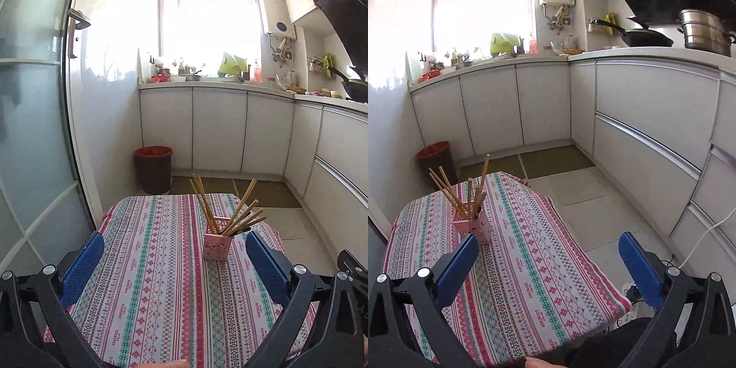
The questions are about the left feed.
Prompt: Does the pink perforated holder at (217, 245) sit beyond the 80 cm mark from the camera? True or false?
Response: False.

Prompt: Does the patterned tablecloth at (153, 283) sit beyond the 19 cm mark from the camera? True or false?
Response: True.

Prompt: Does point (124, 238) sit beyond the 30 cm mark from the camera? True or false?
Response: True.

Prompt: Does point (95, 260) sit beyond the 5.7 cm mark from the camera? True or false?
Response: True.

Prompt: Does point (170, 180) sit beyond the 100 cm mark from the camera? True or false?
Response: True.

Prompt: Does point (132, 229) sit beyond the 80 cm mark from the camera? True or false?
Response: False.

